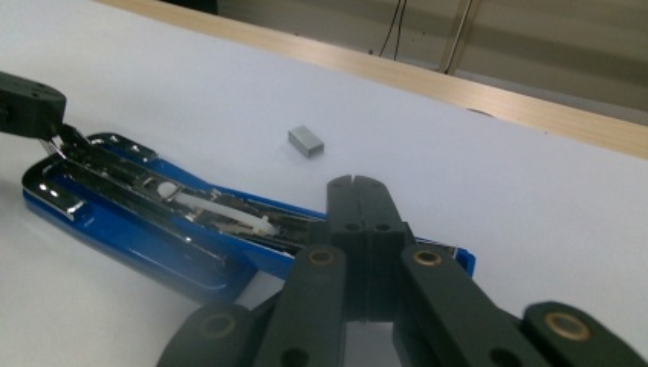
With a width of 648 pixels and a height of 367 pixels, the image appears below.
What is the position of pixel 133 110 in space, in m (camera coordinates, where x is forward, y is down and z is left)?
(0.240, -0.052, 0.138)

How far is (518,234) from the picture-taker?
178mm

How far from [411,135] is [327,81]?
93 millimetres

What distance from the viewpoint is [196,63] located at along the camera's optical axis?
0.979 ft

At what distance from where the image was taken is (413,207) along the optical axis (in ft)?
0.62

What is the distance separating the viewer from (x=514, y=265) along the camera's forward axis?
6.44 inches

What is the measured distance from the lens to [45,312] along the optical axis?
13.5 cm

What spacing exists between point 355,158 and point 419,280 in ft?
0.53

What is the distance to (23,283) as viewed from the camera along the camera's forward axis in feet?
0.47

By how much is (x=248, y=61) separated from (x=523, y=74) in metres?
1.27

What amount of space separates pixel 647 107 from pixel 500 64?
50.0 centimetres

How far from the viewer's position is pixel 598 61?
1116 mm

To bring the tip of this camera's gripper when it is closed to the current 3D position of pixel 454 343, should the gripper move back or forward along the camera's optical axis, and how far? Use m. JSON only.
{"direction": "back", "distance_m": 0.068}

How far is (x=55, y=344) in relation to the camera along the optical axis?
0.415 feet

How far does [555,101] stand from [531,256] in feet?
4.42

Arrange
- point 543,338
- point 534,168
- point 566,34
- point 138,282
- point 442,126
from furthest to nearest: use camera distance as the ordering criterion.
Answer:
point 566,34 → point 442,126 → point 534,168 → point 138,282 → point 543,338

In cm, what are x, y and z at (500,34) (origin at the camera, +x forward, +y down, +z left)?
(118.2, -53.2, -63.4)

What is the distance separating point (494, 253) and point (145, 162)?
0.19 m

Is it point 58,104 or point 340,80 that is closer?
point 58,104

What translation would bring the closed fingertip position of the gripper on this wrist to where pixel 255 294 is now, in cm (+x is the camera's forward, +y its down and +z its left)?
(3.3, 4.2, 3.8)

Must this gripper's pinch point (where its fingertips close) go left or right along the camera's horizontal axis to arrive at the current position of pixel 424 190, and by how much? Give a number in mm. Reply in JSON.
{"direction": "right", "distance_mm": 51}

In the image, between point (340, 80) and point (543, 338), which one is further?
point (340, 80)

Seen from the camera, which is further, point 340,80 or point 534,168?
point 340,80

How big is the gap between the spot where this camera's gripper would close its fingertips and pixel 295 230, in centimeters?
2.4

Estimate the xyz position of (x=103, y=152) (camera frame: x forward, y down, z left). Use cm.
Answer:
(16.1, -1.5, 10.7)

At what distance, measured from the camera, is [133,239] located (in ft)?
0.49

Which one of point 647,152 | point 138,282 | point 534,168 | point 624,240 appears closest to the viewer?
point 138,282
